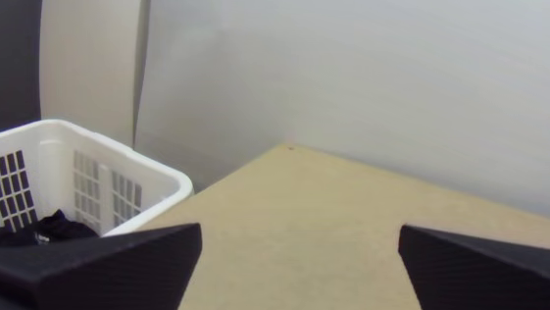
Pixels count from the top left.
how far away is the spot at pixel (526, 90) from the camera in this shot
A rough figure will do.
43 centimeters

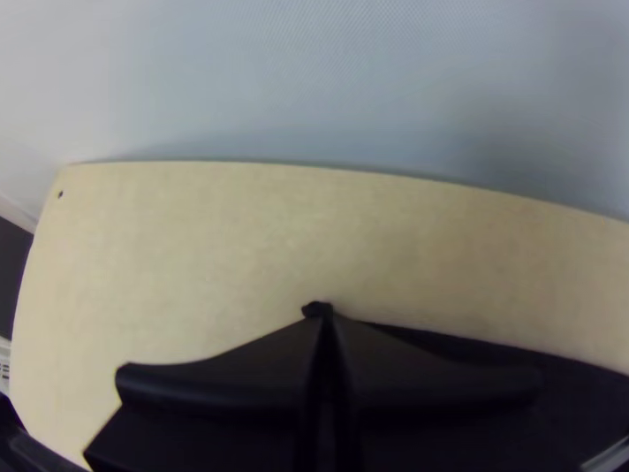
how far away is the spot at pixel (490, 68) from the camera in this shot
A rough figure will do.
9 centimeters

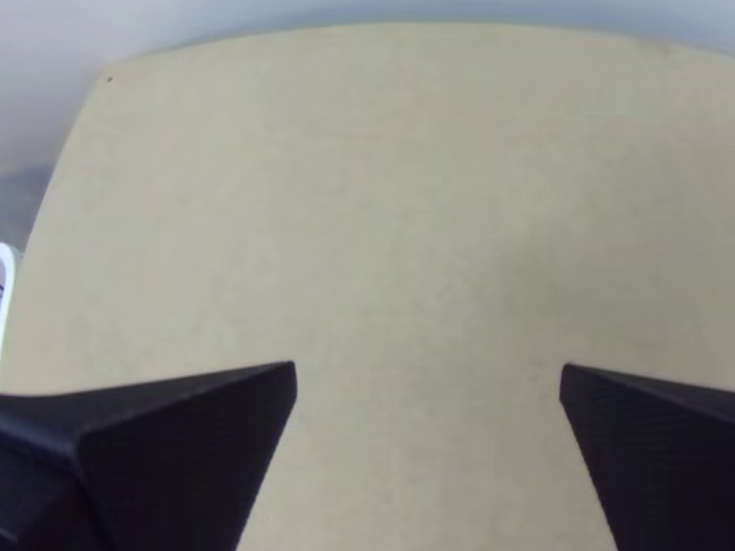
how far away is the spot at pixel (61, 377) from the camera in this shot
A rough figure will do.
29 centimeters

